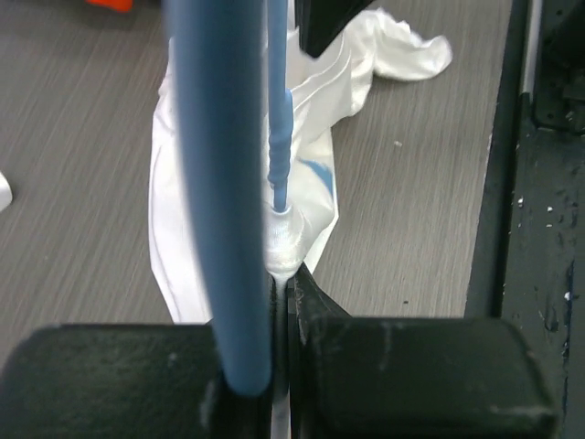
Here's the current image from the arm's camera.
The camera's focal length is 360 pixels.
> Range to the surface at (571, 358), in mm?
Somewhere near 320 mm.
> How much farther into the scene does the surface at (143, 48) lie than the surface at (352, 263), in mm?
Approximately 98 mm.
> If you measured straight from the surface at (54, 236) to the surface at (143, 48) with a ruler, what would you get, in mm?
I get 260 mm.
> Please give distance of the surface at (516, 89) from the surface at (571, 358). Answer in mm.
Somewhere around 291 mm.
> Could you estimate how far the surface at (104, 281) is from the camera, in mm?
378 mm, roughly.
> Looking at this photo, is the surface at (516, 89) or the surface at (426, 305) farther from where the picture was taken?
The surface at (516, 89) is the farther one.
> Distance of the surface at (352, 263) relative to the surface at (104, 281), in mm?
261 mm or so.
